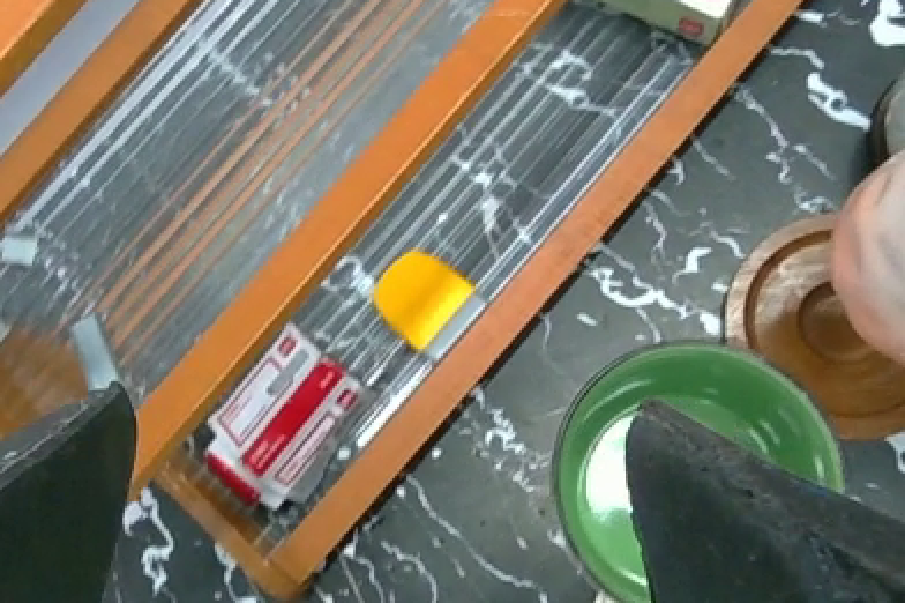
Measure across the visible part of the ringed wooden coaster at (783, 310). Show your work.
Actual size ≈ 10.3 cm
Edge pixels: (759, 246), (878, 438)
Size in pixels = √((878 − 759)² + (438 − 246)²) = 226 px
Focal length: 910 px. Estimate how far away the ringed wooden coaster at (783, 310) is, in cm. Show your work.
Distance from the camera = focal length × actual size / size in pixels = 910 × 10.3 / 226 = 41.5 cm
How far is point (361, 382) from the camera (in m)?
0.48
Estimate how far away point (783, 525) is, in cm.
9.0
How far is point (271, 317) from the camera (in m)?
0.33
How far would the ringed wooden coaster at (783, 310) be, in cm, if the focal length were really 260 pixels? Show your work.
Distance from the camera = focal length × actual size / size in pixels = 260 × 10.3 / 226 = 11.8 cm
